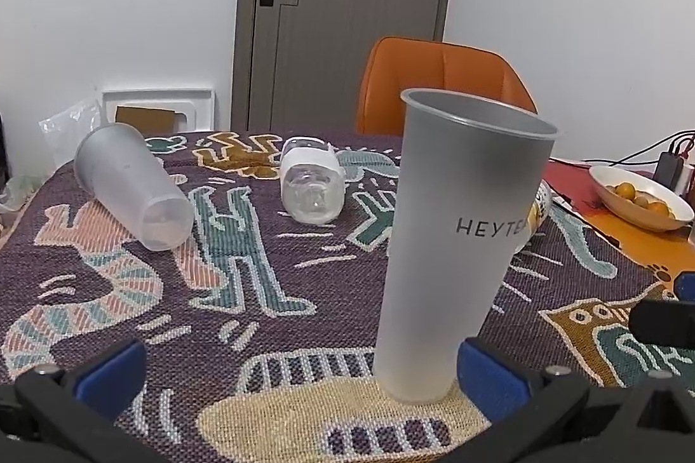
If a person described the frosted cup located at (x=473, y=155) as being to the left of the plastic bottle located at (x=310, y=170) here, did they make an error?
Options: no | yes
yes
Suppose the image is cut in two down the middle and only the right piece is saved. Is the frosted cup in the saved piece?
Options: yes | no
yes
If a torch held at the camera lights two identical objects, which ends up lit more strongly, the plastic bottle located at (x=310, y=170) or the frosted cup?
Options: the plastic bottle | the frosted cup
the frosted cup
